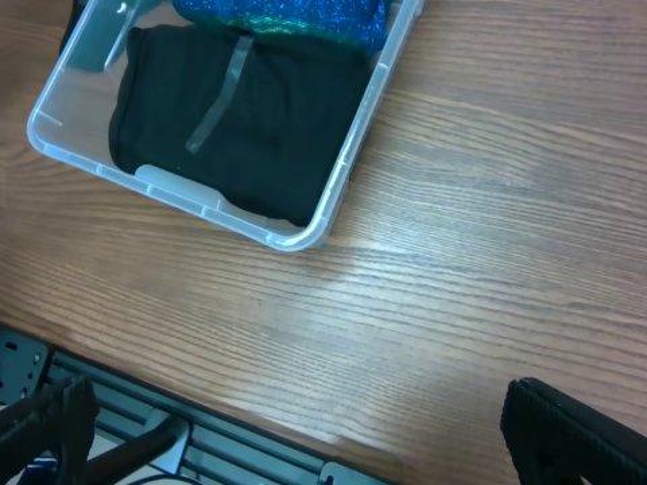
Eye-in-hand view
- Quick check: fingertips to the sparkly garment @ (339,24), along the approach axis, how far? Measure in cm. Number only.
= 35.9
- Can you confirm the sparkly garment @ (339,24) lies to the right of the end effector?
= Yes
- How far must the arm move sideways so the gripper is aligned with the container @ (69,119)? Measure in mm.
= 212 to the left
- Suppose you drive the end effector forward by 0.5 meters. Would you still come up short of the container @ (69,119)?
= No
